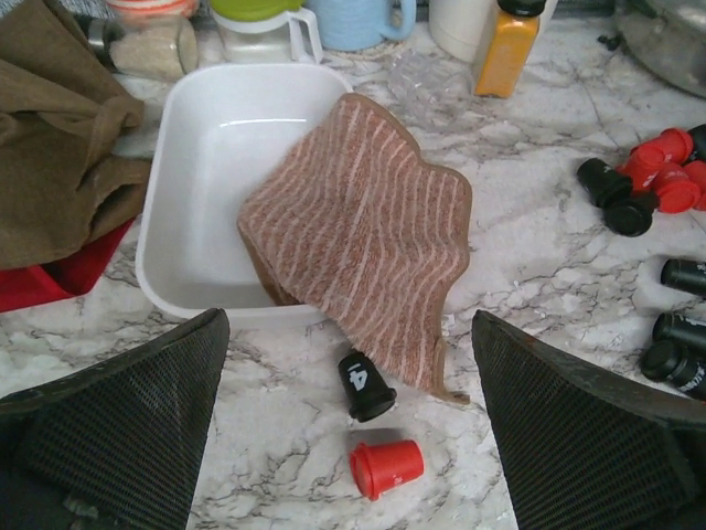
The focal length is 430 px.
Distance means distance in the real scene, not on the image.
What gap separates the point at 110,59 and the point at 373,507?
18.99 inches

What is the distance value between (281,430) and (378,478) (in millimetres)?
81

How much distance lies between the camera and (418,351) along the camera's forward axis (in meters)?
0.319

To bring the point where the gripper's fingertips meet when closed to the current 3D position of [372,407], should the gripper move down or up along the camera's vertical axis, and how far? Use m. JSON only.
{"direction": "down", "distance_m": 0.077}

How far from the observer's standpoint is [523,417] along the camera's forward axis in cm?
10.4

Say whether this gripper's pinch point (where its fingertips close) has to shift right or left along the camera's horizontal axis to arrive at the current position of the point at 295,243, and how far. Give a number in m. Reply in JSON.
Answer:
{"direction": "left", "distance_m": 0.035}

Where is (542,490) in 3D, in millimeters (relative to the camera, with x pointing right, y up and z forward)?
(41, -49, 93)

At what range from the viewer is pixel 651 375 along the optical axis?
12.69 inches

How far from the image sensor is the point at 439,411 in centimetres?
32.1

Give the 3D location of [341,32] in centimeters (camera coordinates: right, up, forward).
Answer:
(-1.2, 25.3, 46.4)

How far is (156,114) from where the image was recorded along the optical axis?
0.448 metres

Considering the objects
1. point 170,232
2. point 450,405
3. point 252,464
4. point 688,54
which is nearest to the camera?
point 252,464

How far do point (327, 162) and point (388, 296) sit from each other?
0.128m

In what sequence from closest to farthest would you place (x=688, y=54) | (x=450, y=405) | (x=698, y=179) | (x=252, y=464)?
1. (x=252, y=464)
2. (x=450, y=405)
3. (x=698, y=179)
4. (x=688, y=54)

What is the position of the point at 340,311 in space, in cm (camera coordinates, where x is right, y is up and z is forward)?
(-0.8, -3.0, 28.3)

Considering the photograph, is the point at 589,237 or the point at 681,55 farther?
the point at 681,55

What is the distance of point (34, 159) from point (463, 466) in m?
0.430

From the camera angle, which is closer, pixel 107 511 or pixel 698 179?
pixel 107 511

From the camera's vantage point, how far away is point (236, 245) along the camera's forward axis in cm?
37.7

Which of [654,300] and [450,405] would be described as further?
[654,300]

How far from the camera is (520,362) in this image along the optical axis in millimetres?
106

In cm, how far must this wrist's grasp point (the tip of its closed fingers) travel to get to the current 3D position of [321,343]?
19.8

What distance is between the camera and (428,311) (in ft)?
1.144

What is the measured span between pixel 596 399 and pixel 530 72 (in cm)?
50.8

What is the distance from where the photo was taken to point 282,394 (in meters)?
0.324

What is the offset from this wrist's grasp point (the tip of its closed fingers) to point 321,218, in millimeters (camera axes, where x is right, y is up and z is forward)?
(-17, 55, 178)

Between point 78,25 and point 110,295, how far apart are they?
0.894ft
